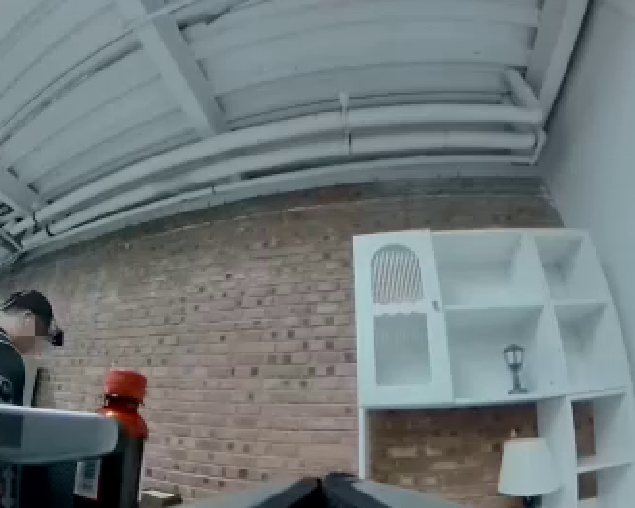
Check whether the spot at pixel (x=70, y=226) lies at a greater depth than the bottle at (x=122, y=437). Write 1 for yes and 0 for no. 1
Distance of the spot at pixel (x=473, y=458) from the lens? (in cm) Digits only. 89
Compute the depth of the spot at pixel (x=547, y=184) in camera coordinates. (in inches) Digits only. 62
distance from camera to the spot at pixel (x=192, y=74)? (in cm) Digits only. 149
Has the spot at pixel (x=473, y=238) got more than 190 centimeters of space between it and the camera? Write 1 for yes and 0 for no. 0
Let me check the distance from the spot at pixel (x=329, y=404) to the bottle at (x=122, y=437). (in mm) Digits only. 1150
